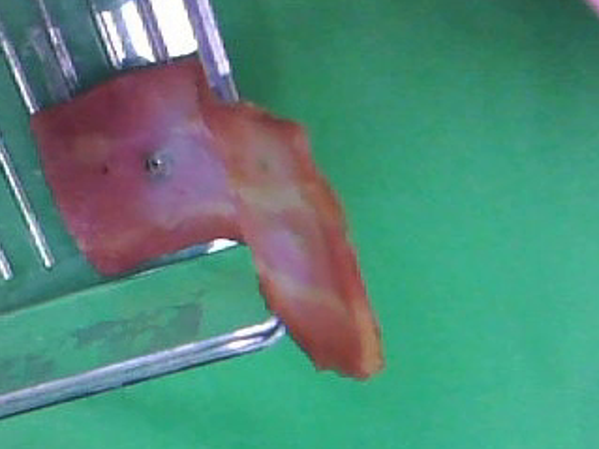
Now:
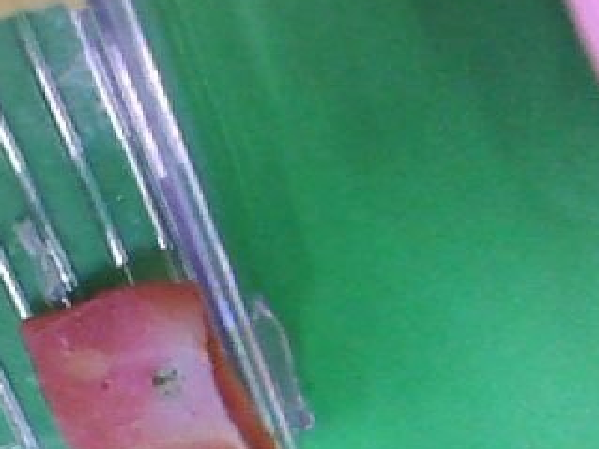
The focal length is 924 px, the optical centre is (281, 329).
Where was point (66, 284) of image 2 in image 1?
[70, 85]
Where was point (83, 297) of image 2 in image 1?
[87, 90]
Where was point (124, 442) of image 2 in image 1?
[120, 225]
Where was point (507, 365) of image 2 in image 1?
[443, 163]
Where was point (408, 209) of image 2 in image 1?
[361, 21]
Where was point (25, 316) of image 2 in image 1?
[34, 111]
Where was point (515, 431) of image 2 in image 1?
[449, 224]
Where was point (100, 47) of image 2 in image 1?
out of view
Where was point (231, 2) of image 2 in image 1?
out of view
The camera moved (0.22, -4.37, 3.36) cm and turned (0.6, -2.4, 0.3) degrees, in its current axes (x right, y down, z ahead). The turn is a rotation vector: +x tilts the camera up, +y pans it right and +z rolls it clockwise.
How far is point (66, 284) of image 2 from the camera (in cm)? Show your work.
Same point in image 1: (70, 85)
Lens distortion: small
With the camera's turn undone = (70, 85) rotated by (-0.6, 2.4, -0.3) degrees = (110, 98)
Parallax in y = 98 - 284 = -186 px
Pixels from centre = 98 - 329 = -231 px
Depth = (focal length · move down - pixels from centre · move ahead) / parallax = (924 · (-4.37) - (-231) · 3.36) / (-186) = (-4037.88 - (-776.16)) / (-186) = -3261.72 / (-186) = 17.5 cm
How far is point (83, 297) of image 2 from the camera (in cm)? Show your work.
Same point in image 1: (87, 90)
Lens distortion: small
With the camera's turn undone = (87, 90) rotated by (-0.6, 2.4, -0.3) degrees = (126, 103)
Parallax in y = 103 - 297 = -194 px
Pixels from centre = 103 - 329 = -226 px
Depth = (focal length · move down - pixels from centre · move ahead) / parallax = (924 · (-4.37) - (-226) · 3.36) / (-194) = (-4037.88 - (-759.36)) / (-194) = -3278.52 / (-194) = 16.9 cm
